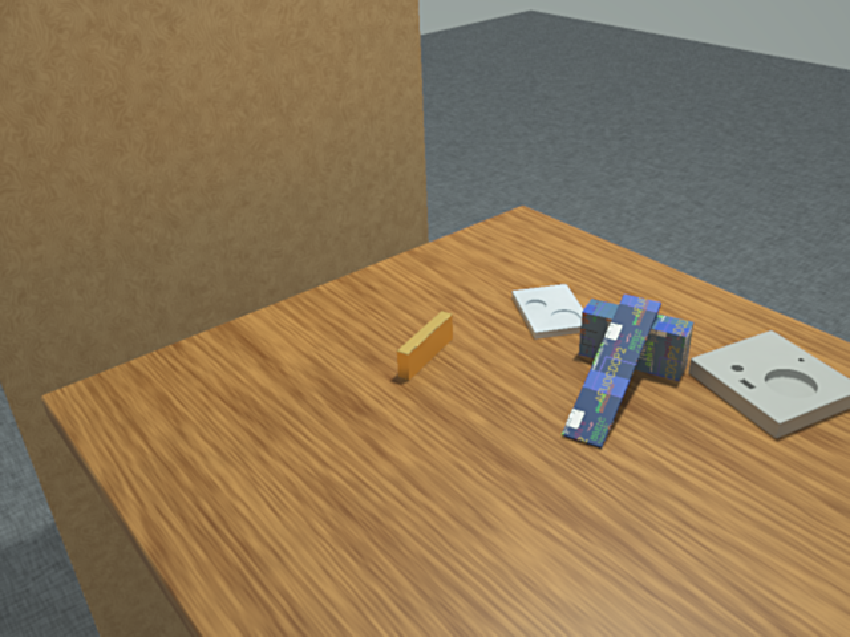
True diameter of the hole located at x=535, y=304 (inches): 1.0
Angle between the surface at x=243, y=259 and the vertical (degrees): 0
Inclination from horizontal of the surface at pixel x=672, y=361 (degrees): 90
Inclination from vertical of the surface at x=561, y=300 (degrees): 90
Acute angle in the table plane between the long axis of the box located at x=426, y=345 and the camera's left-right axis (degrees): 58
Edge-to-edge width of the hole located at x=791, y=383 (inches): 2.0
